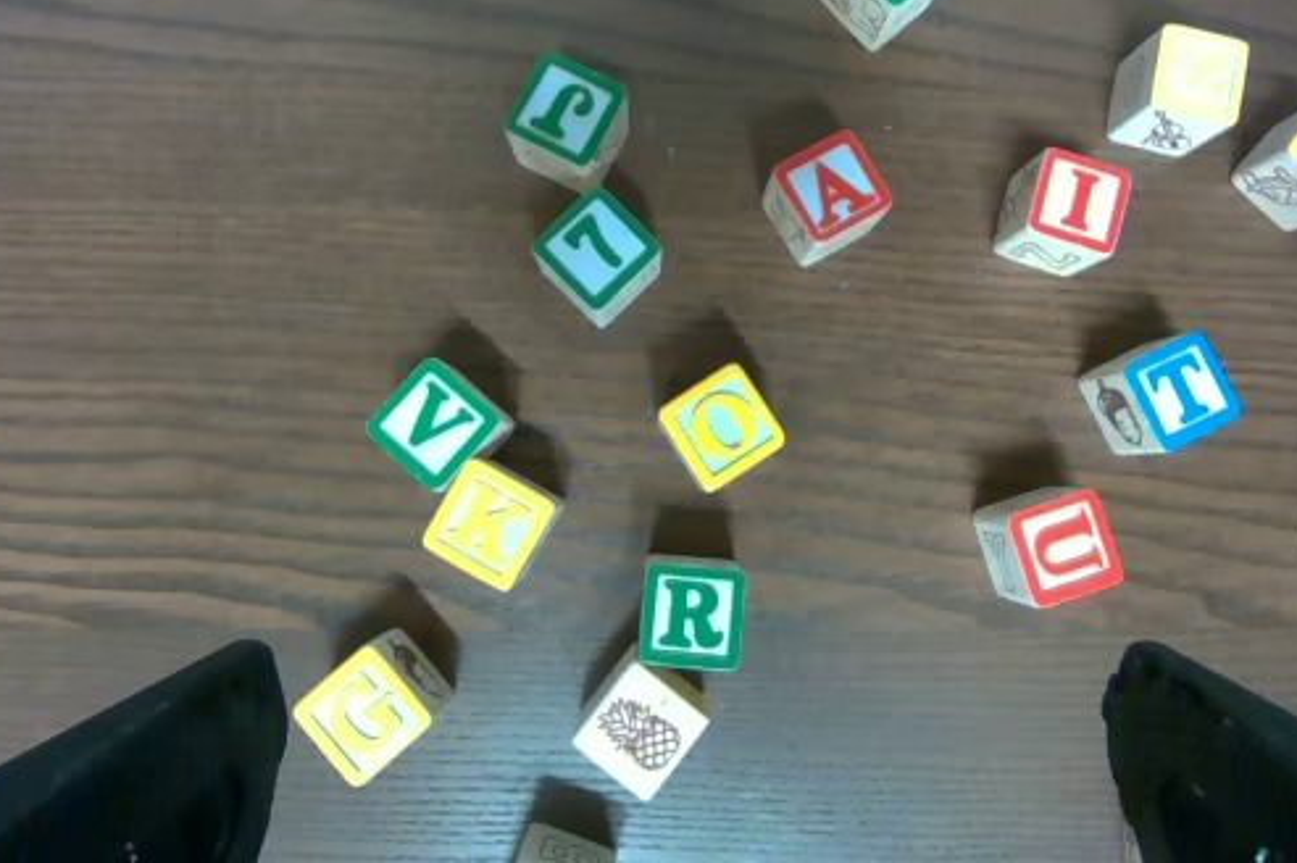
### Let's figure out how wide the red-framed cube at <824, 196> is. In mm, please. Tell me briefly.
A gripper closing on the red-framed cube at <824, 196> needs an opening of about 36 millimeters.

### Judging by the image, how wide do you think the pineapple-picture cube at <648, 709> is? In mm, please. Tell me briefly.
The pineapple-picture cube at <648, 709> measures 31 millimeters across.

